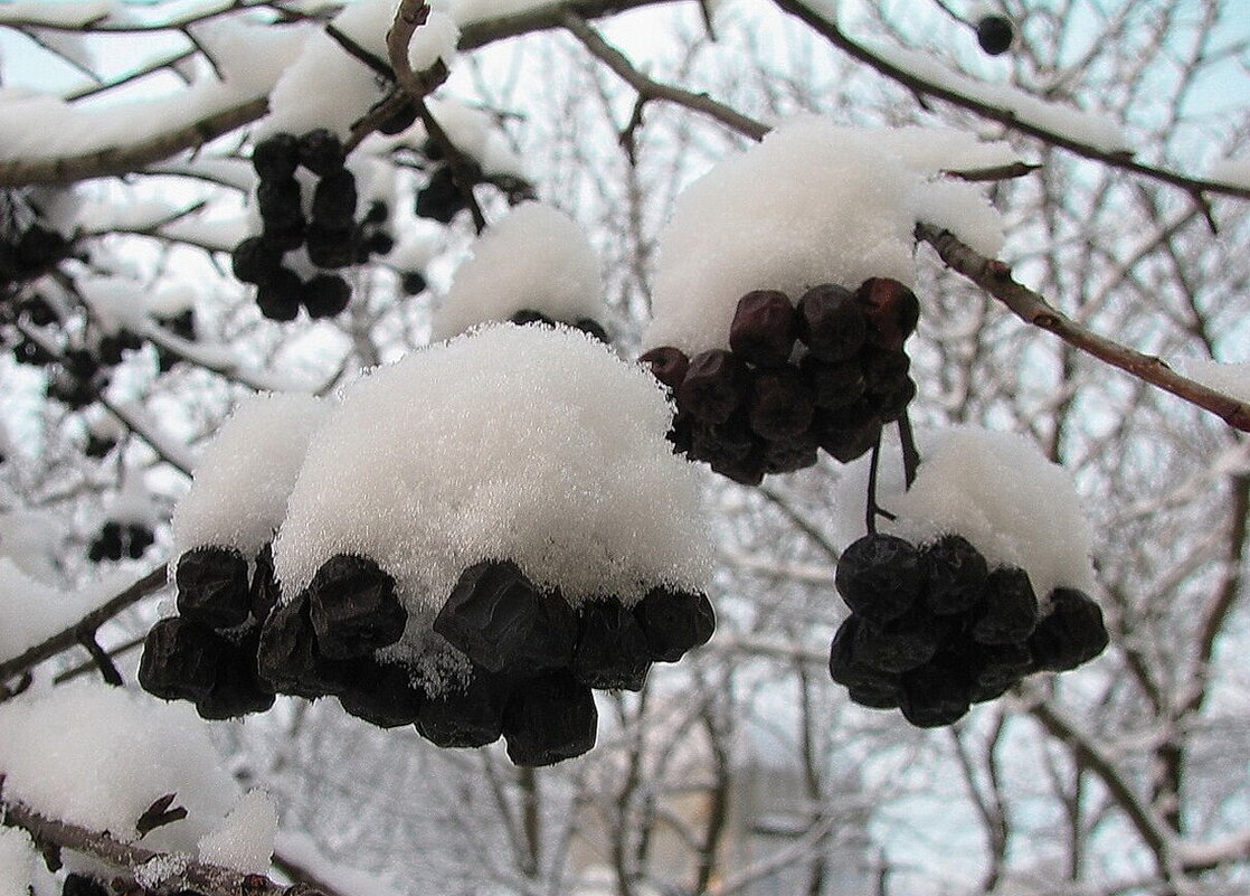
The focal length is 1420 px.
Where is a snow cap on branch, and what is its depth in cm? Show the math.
Pixel: (502, 474)
Opposite edges: (300, 474), (694, 474)
Apparent size = 694 − 300 = 394 px
Real size ≈ 2.9 cm
Depth = focal length × real size ÷ apparent size = 1420 × 2.9 ÷ 394 = 10.5 cm
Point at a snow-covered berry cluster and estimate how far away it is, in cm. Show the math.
Pixel: (793, 378)
Opposite edges: (670, 433), (915, 323)
Apparent size = √((915 − 670)² + (433 − 323)²) = 269 px
Real size ≈ 2.5 cm
Depth = focal length × real size ÷ apparent size = 1420 × 2.5 ÷ 269 = 13.2 cm
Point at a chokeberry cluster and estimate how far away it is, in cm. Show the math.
Pixel: (369, 618)
Opposite edges: (149, 637), (703, 642)
Apparent size = √((703 − 149)² + (642 − 637)²) = 554 px
Real size ≈ 4.1 cm
Depth = focal length × real size ÷ apparent size = 1420 × 4.1 ÷ 554 = 10.5 cm
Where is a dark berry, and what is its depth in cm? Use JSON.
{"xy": [507, 621], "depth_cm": 9.5}
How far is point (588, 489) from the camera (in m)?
0.101
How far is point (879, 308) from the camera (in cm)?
12.9
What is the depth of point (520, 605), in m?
0.095
